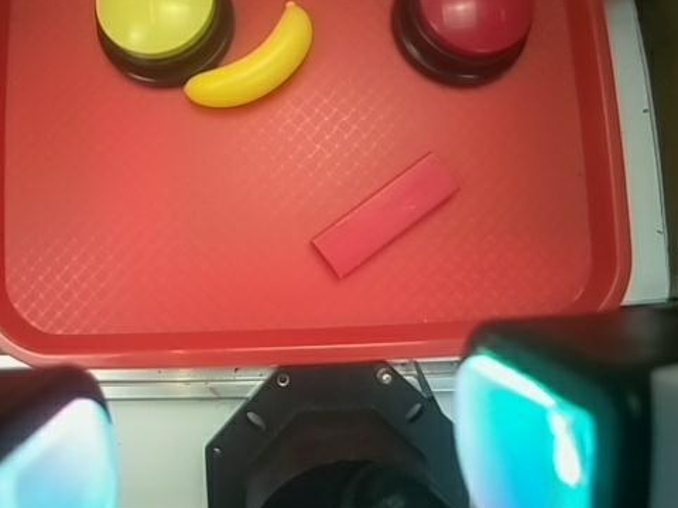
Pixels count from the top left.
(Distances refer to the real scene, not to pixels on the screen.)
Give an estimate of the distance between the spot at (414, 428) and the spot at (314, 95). roughly 20.7 cm
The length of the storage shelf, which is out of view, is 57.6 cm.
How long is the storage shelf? The storage shelf is 57.6 cm long.
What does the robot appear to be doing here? It seems to be getting ready to handle or press the objects in front of it.
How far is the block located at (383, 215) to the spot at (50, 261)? roughly 20.8 cm
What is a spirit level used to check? Whether a surface is level
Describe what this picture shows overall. A red tray with a textured surface holds a yellow banana, a pinkish-red rectangular block and two round push buttons with dark bases, one yellow-green and one red. The tray rests on a pale surface. Black gripper parts show along the bottom, with glowing bluish areas on the fingers at either side.
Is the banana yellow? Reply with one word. Yes
